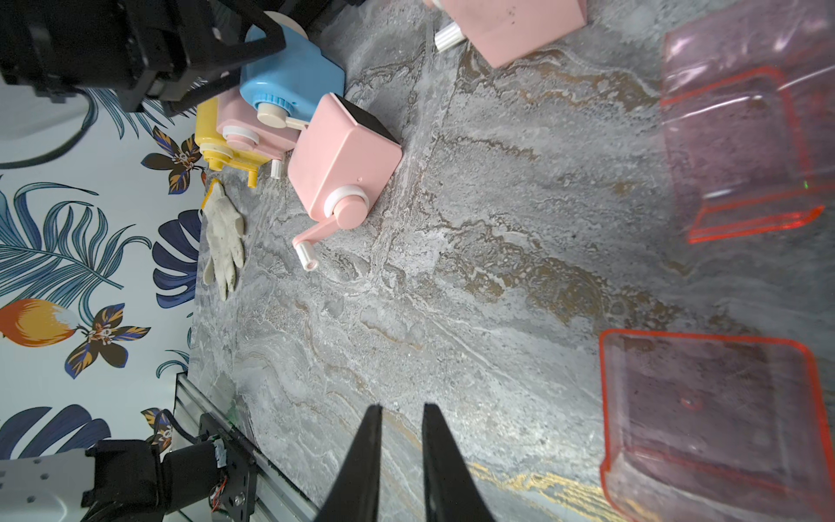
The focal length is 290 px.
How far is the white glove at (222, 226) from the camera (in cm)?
49.1
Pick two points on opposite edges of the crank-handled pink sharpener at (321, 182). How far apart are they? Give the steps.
Physical size ~ 7.9 cm
Edge pixels: (289, 162), (369, 211)
Apparent size = sqrt((369 - 289)**2 + (211 - 162)**2) = 94 px
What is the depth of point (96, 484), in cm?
28.7
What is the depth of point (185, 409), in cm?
55.4
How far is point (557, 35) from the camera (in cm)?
15.3
